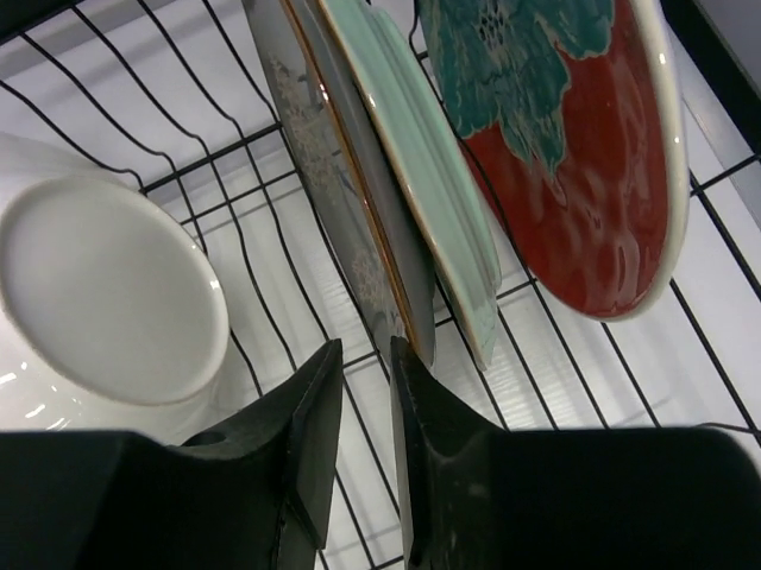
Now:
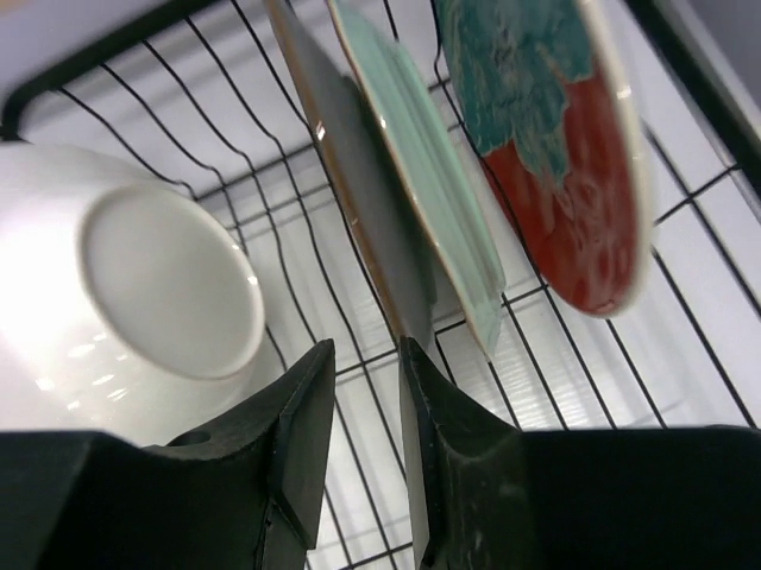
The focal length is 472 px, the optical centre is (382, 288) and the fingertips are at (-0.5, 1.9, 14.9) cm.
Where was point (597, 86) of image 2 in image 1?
[615, 60]
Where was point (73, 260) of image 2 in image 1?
out of view
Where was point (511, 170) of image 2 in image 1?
[496, 155]
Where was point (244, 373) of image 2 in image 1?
[208, 389]
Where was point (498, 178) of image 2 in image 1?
[481, 164]
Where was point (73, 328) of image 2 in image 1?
out of view
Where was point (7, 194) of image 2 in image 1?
out of view
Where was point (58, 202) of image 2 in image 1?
out of view
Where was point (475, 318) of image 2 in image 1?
[473, 322]
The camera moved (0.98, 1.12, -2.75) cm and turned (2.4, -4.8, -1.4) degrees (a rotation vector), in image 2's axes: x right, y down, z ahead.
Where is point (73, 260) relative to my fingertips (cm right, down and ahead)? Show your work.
Match in image 1: out of view, so can't triangulate
Depth ≈ 20.1 cm
Right of the camera ≈ -13.4 cm
Down from the camera ≈ -1.2 cm
From the fingertips = (right, down, depth) - fingertips = (-13.4, -1.2, 20.1) - (-0.5, 1.9, 14.9) = (-12.9, -3.1, 5.2) cm
Would the fingertips close on that exact spot? no
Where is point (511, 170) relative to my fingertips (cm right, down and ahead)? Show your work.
Match in image 1: (496, 155)
Lens distortion: small
Without the rotation = (496, 155) rotated by (-2.4, 4.8, 1.4) degrees = (540, 176)
Parallax in x = 540 - 511 = 29 px
Pixels from centre = 540 - 382 = 158 px
Depth = (focal length * move right - pixels from centre * move ahead) / parallax = (472 * 0.98 - 158 * (-2.75)) / 29 = (462.56 - (-434.5)) / 29 = 897.06 / 29 = 30.9 cm
Right of the camera = (x - centre x) * depth / focal length = (511 - 382) * 30.9 / 472 = 8.4 cm
Down from the camera = (y - centre y) * depth / focal length = (170 - 288) * 30.9 / 472 = -7.7 cm
From the fingertips = (right, down, depth) - fingertips = (8.4, -7.7, 30.9) - (-0.5, 1.9, 14.9) = (8.9, -9.6, 16.0) cm
Would the fingertips close on that exact spot? no
